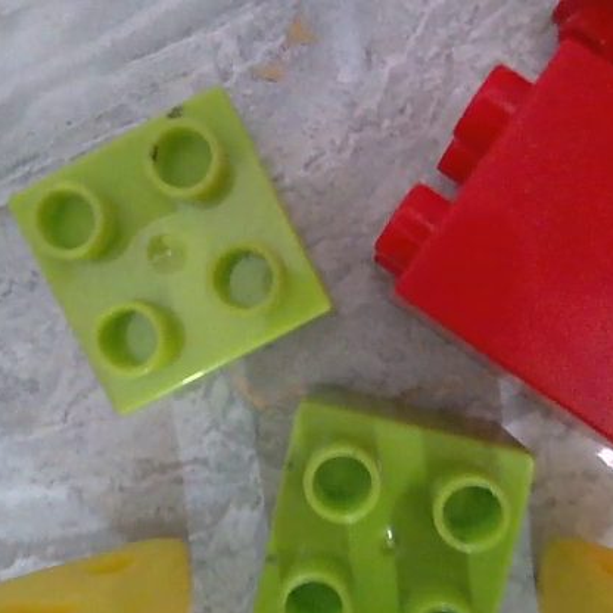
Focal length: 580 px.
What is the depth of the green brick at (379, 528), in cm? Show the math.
True size ~ 3.1 cm
Opposite edges: (276, 504), (511, 560)
Size in the image = sqrt((511 - 276)**2 + (560 - 504)**2) = 242 px
Depth = focal length * true size / size in the image = 580 * 3.1 / 242 = 7.4 cm
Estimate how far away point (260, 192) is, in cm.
7.2
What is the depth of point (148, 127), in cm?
7.2
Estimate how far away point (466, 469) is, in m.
0.072
